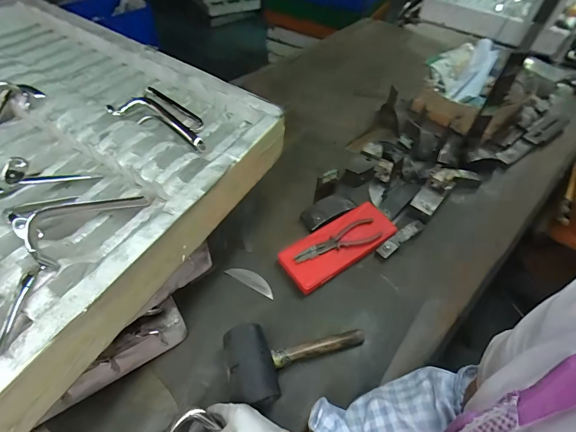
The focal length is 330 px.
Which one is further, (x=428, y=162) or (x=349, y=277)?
(x=428, y=162)

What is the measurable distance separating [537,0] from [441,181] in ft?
3.26

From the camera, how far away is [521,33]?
1.37 metres

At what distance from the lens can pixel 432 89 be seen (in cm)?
103.0

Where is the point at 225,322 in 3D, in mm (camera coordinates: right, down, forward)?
(-115, 193, 601)

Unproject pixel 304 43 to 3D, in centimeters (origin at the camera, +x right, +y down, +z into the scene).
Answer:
(10.2, -108.0, 206.2)

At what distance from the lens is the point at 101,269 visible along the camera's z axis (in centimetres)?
29.2

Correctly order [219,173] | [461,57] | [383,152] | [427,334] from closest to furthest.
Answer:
[219,173]
[427,334]
[383,152]
[461,57]

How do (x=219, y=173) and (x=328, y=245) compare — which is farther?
(x=328, y=245)

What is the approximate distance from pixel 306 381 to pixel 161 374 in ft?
0.79

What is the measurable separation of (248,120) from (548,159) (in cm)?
99.0

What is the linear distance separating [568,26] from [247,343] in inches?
68.55

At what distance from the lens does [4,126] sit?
42.4 centimetres

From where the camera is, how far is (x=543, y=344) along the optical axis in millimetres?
254

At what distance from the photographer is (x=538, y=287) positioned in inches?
56.26

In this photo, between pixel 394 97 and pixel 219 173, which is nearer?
pixel 219 173

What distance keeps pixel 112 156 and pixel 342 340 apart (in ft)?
1.48

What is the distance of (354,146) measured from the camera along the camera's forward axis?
96.4cm

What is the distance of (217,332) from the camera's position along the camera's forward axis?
23.20 inches

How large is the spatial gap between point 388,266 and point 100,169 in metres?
0.55

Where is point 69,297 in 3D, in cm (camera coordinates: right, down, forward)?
(-18.3, 6.8, 27.6)

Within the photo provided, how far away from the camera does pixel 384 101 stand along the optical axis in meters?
1.08

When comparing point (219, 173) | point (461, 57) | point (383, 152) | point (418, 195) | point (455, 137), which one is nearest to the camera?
point (219, 173)
